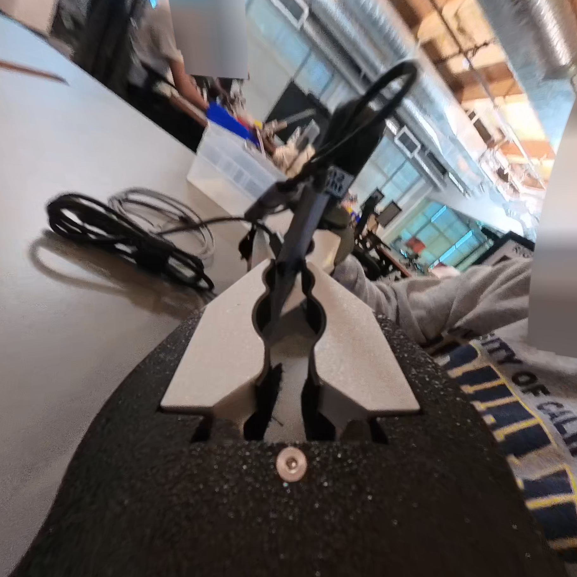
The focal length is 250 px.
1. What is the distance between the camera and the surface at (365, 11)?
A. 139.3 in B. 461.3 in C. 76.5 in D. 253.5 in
A
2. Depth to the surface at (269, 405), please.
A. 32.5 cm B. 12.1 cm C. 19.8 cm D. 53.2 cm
C
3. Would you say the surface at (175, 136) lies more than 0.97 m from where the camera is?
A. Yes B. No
A
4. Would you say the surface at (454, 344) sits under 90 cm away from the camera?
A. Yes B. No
A
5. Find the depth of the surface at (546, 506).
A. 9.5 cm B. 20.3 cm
B
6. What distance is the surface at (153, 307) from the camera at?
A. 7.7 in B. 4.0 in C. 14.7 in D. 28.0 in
A
